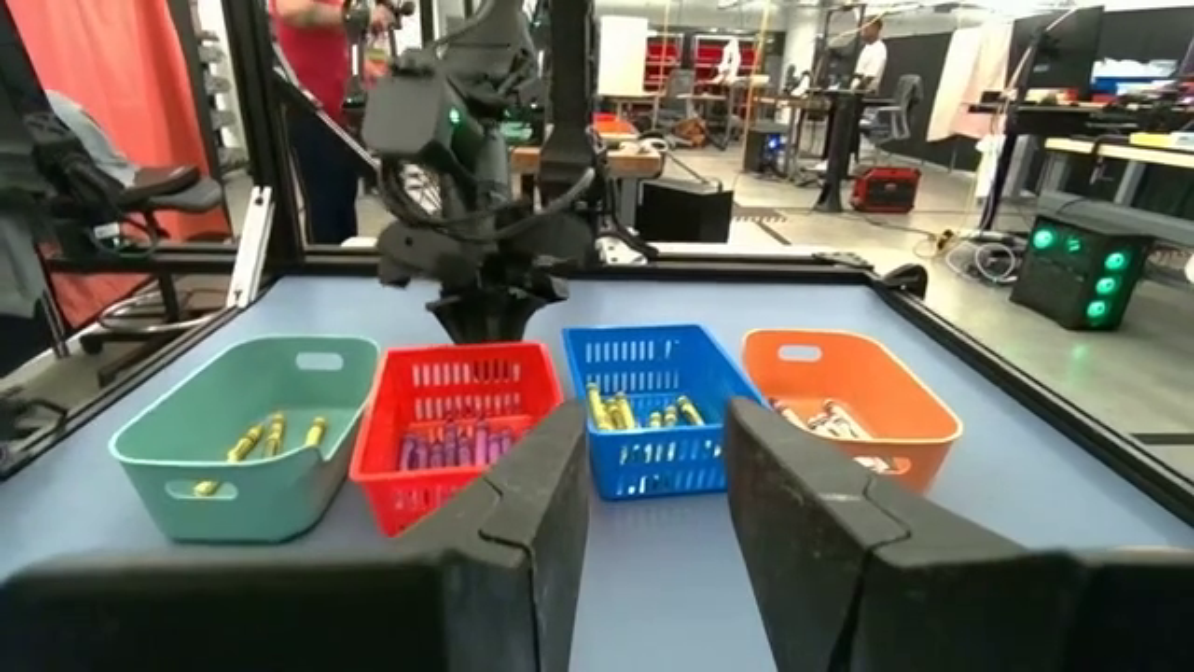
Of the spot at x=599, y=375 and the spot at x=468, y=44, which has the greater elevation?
The spot at x=468, y=44.
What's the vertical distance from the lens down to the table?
24.1 centimetres.
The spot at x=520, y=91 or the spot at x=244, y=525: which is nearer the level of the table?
The spot at x=244, y=525.
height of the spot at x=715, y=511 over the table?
0.0 centimetres.
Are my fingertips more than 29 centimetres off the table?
No.
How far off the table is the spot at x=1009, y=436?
0.0 centimetres.
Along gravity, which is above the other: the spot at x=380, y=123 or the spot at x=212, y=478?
The spot at x=380, y=123.
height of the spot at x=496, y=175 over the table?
16.1 centimetres.
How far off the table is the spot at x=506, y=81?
22.7 centimetres.
